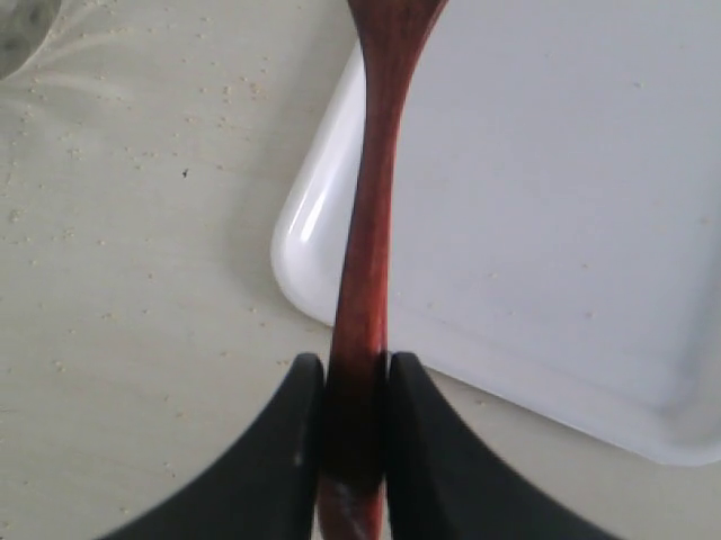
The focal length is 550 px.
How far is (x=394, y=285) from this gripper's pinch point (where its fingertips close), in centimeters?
12.1

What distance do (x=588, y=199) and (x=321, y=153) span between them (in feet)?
0.39

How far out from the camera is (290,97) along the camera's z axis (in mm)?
264

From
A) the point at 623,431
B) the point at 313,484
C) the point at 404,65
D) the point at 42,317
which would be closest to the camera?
the point at 313,484

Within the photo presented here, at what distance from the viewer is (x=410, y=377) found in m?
0.10

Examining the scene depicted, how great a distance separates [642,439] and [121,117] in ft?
0.87

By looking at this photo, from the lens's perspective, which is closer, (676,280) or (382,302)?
(382,302)

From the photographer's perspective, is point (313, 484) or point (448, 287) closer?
point (313, 484)

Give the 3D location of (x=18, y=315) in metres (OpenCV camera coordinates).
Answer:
(-0.154, 0.031, 0.254)

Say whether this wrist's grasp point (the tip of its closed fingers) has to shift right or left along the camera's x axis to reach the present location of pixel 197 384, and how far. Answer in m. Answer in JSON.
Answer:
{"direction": "left", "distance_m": 0.068}

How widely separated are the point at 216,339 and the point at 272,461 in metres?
0.17

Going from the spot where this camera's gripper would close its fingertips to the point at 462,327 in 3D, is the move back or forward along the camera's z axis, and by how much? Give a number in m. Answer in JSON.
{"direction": "forward", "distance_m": 0.112}

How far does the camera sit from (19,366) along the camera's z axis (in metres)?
0.25

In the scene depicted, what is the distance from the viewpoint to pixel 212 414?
0.23m

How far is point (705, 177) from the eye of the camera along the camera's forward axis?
9.23 inches

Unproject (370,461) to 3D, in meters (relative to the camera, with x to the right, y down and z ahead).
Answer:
(0.002, 0.039, 0.100)

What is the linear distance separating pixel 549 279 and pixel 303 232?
0.349 ft

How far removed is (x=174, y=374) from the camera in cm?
24.0

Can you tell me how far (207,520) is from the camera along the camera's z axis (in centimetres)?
6.2

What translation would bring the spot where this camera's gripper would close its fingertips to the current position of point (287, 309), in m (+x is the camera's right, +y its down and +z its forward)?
(-0.030, -0.004, 0.121)

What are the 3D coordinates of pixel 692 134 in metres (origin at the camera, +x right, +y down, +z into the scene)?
(0.143, -0.048, 0.239)

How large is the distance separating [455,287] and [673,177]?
102 millimetres

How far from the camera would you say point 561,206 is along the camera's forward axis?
238 millimetres

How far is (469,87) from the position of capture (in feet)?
0.84

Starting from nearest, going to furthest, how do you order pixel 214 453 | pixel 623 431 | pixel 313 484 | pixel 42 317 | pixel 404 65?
pixel 313 484 < pixel 404 65 < pixel 623 431 < pixel 214 453 < pixel 42 317

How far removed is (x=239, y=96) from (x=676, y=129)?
19.6cm

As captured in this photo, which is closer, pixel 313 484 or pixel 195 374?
pixel 313 484
